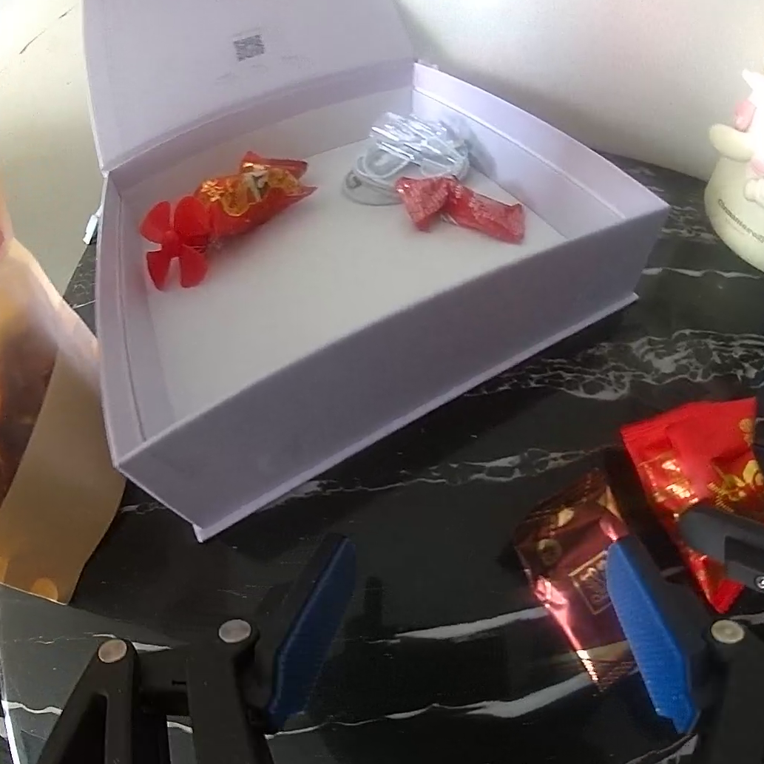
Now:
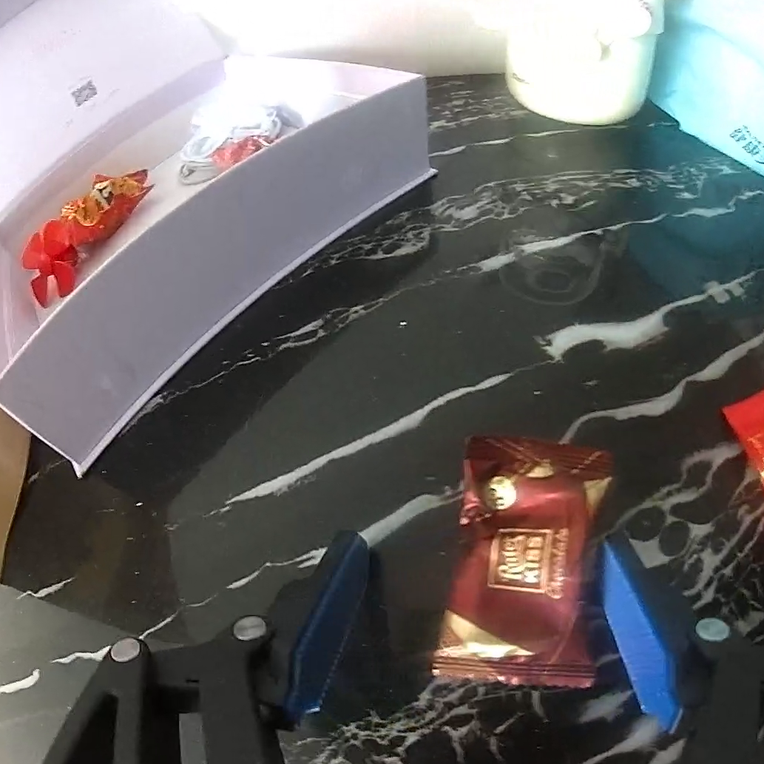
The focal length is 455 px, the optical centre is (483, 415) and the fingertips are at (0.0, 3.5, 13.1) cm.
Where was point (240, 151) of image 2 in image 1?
[431, 194]
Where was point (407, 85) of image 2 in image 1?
[656, 214]
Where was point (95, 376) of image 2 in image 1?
[254, 452]
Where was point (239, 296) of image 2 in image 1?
[428, 395]
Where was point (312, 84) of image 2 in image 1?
[519, 136]
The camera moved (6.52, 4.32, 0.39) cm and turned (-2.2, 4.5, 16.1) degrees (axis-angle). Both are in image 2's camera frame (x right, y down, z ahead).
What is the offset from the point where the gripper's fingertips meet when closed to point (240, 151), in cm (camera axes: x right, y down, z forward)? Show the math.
In image 1: (431, 194)
Lens distortion: too large to triangulate
Estimated depth ≈ 20.4 cm
Right of the camera ≈ -14.1 cm
Down from the camera ≈ -15.3 cm
Offset = (right, down, depth) − fingertips = (-14.1, -15.3, 20.4) − (0.0, 3.5, 13.1) = (-14.1, -18.8, 7.3) cm
Between the fingers? no
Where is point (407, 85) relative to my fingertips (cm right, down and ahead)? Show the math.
In image 1: (656, 214)
Lens distortion: too large to triangulate
Estimated depth ≈ 16.1 cm
Right of the camera ≈ -3.4 cm
Down from the camera ≈ -14.7 cm
Offset = (right, down, depth) − fingertips = (-3.4, -14.7, 16.1) − (0.0, 3.5, 13.1) = (-3.4, -18.2, 3.0) cm
Between the fingers? no
